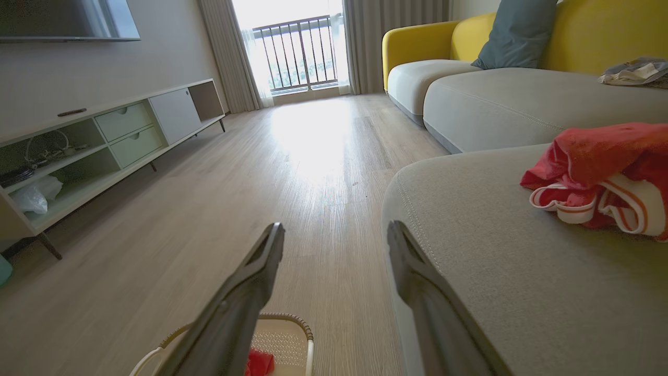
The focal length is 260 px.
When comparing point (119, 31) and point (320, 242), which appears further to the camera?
point (119, 31)

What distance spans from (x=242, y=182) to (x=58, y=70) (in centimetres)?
110.6

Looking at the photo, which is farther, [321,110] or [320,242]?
[321,110]

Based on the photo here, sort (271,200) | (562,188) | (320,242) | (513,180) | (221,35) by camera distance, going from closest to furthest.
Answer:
(562,188) < (513,180) < (320,242) < (271,200) < (221,35)

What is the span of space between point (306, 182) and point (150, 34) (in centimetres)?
185.5

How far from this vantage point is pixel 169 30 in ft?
7.16

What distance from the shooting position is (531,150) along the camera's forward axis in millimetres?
450

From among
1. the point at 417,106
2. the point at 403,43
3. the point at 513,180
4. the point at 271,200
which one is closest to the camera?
the point at 513,180

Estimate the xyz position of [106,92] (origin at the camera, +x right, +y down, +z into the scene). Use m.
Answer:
(-1.388, -0.577, 1.532)

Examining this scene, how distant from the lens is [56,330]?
695mm

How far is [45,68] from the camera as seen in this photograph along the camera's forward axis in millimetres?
1201

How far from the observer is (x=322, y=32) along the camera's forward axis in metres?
2.99

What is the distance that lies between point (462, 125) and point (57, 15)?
2007 mm

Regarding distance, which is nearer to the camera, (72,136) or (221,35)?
(72,136)

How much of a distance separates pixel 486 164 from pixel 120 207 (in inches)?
64.74

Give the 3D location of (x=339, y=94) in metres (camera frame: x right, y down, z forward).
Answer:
(0.070, -1.139, 3.189)

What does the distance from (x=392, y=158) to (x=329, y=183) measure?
0.37 meters

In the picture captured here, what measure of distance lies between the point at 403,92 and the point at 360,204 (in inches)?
45.62

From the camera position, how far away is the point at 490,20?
5.216 ft

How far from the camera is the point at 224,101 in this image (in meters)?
3.07

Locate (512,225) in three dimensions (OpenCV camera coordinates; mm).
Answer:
(209, 45, 301)

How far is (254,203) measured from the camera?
115.4 cm

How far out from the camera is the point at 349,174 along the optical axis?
4.123 ft
